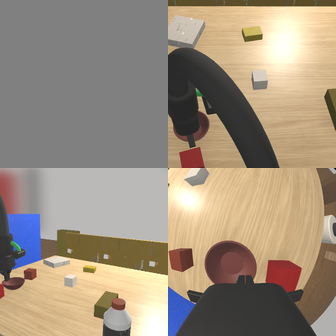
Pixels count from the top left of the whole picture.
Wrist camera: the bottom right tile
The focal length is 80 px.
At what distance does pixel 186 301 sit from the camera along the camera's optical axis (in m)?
0.238

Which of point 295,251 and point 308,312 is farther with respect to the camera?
point 308,312

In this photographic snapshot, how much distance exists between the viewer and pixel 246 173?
0.113 m

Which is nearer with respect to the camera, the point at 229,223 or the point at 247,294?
the point at 247,294

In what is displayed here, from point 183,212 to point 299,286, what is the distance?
356 mm

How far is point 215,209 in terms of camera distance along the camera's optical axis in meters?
0.126

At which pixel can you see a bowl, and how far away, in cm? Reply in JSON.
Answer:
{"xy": [229, 262], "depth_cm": 14.2}

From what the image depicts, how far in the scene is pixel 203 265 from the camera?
0.143 metres

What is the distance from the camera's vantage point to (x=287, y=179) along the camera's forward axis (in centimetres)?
12.1

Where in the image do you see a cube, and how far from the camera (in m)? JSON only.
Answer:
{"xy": [283, 274], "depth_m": 0.106}

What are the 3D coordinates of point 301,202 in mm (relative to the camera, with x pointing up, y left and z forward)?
(118, -121, 134)

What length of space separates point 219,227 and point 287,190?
0.572 feet

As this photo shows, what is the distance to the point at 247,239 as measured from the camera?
141 millimetres

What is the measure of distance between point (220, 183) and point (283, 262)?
0.706 ft

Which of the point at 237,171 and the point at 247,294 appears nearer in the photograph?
the point at 247,294

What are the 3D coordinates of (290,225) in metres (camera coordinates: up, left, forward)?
(0.055, -0.081, 0.142)

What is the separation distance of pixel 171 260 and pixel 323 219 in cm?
39.3

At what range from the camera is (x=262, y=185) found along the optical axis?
4.83 inches

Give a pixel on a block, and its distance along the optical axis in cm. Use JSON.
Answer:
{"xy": [181, 259], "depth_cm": 10.0}

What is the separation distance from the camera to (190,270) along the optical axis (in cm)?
14.3
